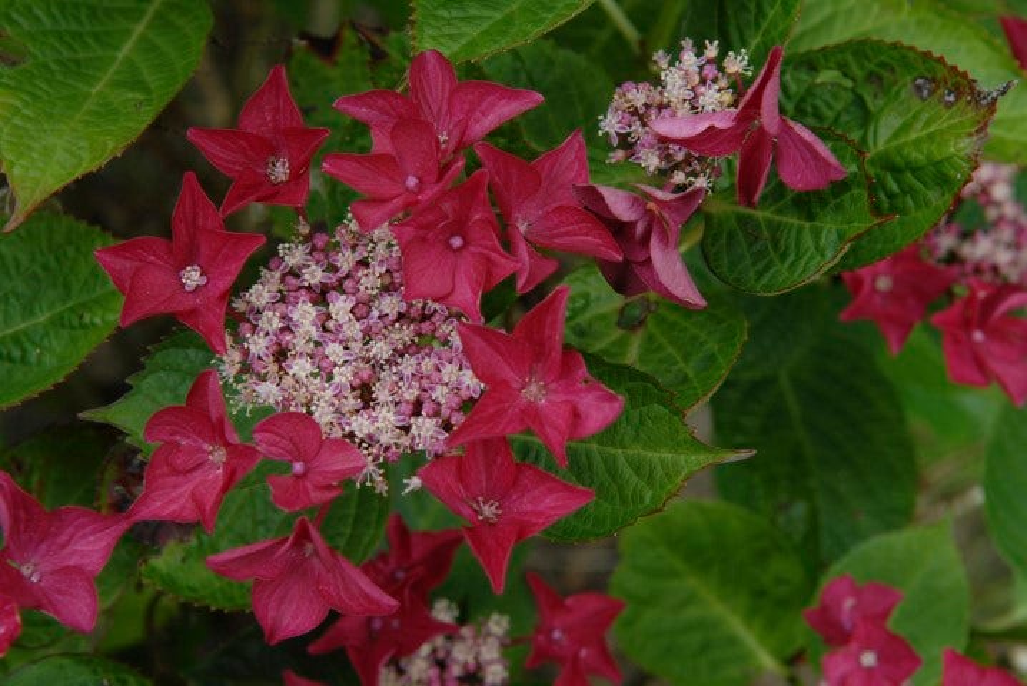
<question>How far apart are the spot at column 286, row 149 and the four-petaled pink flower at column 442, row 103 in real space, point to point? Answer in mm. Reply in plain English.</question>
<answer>The estimated distance from the four-petaled pink flower at column 442, row 103 to the spot at column 286, row 149 is 40 mm.</answer>
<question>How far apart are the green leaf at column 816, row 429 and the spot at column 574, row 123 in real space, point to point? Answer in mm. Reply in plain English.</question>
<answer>The estimated distance from the spot at column 574, row 123 to the green leaf at column 816, row 429 is 180 mm.</answer>
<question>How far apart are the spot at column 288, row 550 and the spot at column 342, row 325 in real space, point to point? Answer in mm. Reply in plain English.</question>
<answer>The estimated distance from the spot at column 342, row 325 to the spot at column 288, row 550 is 52 mm.</answer>
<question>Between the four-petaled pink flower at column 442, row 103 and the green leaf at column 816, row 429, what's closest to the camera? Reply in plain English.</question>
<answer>For the four-petaled pink flower at column 442, row 103 versus the green leaf at column 816, row 429, closer to the camera is the four-petaled pink flower.</answer>
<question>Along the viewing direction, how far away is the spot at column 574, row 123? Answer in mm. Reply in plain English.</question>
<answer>The distance from the camera to the spot at column 574, row 123 is 463 mm.</answer>
